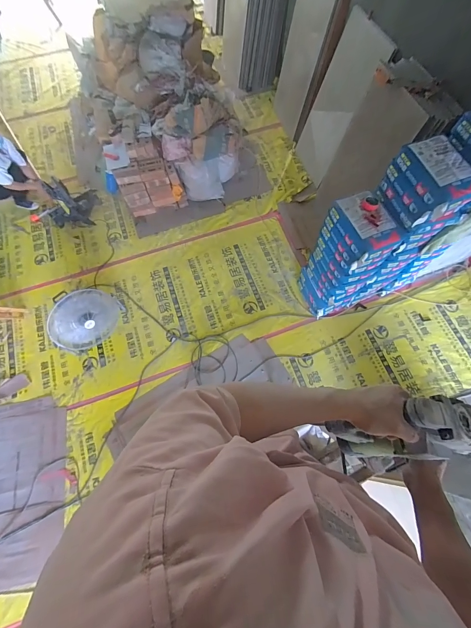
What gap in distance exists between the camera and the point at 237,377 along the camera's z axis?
219.0 centimetres

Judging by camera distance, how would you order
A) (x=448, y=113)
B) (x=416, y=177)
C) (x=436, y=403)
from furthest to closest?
(x=448, y=113)
(x=416, y=177)
(x=436, y=403)

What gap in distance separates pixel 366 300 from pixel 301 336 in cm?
61.0

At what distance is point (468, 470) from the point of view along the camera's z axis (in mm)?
1383

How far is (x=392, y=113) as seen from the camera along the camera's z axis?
5.728 ft

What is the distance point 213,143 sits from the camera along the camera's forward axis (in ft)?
8.127

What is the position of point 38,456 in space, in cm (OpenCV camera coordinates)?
(-137.5, 99.3, 203.4)

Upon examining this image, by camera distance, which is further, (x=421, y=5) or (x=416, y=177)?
(x=421, y=5)

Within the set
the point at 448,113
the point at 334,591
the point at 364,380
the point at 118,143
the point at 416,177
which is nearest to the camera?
the point at 334,591

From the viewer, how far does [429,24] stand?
62.83 inches

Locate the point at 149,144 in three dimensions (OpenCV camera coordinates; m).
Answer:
(-0.731, -1.454, 2.451)

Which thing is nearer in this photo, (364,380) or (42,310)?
(364,380)

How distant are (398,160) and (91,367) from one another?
96.67 inches

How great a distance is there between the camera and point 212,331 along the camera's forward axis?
235.0cm

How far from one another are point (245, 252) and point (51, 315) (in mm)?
1626

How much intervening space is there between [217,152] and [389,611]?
2844mm

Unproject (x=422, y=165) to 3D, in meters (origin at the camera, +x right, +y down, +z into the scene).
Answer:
(0.881, -0.699, 1.314)

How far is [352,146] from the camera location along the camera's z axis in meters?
2.097

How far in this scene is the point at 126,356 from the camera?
231.4 centimetres

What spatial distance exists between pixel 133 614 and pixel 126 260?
2775mm

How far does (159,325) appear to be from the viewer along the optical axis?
2.416 metres

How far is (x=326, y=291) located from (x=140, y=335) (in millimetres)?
1522

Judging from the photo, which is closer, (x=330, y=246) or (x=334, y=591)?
(x=334, y=591)
